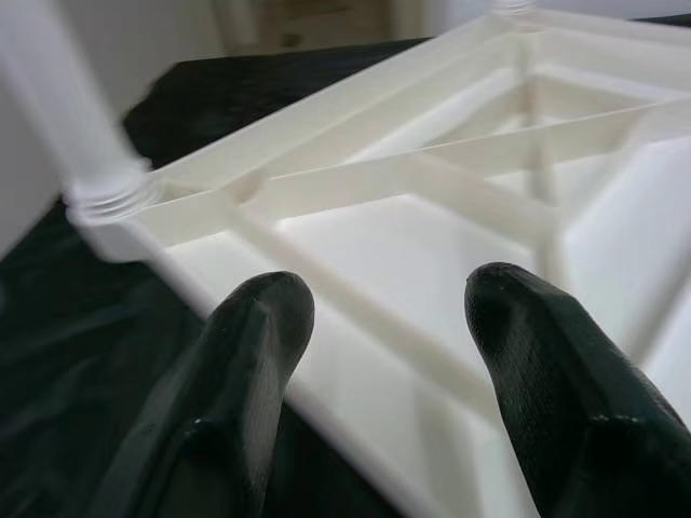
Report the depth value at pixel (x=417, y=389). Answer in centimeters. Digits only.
14
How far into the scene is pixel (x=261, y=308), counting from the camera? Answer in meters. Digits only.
0.08
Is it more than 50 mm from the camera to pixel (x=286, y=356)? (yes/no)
Yes.
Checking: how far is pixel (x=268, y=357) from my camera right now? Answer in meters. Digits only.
0.07
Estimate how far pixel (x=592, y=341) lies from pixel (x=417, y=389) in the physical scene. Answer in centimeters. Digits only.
9
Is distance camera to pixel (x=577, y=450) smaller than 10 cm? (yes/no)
Yes.
